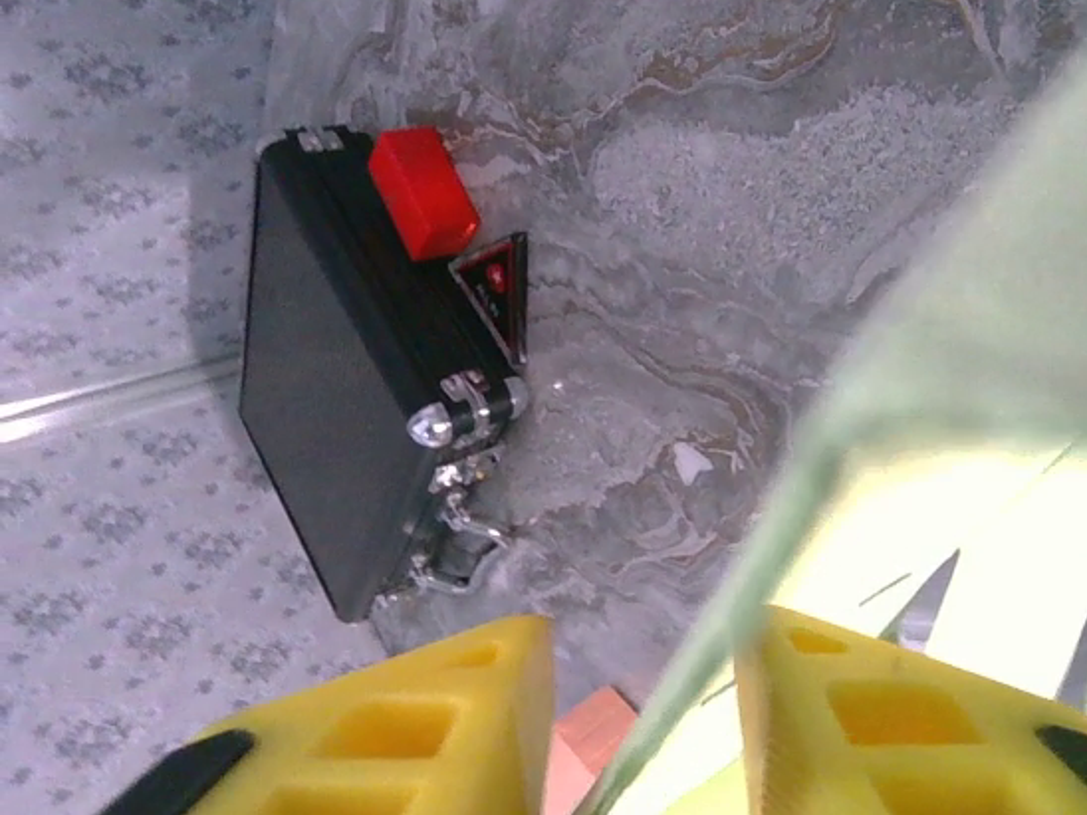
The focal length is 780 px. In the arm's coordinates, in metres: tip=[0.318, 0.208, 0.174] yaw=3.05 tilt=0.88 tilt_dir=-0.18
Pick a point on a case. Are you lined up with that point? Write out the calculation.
Case: at (381, 399)
Going straight down, the gripper lands at: (1082, 379)
Error right in the image ≈ -0.290 m
Error up in the image ≈ -0.088 m
Image right, in the arm's axes = (cos(yaw), sin(yaw)) = (cos(3.05), sin(3.05)) = (-0.996, 0.091)
Image up, in the arm's axes = (-sin(yaw), cos(yaw)) = (-0.091, -0.996)
Move = error right · image right + error up · image up = -0.290 · (-0.996, 0.091) + (-0.088) · (-0.091, -0.996) = (0.297, 0.061) m
Target = tip + move = (0.318, 0.208) + (0.297, 0.061) = (0.615, 0.269) m
Length of the move = √(0.297² + 0.061²) = 0.303 m
Lined up (within 0.02 m)? 0.303 ≥ 0.02, so no
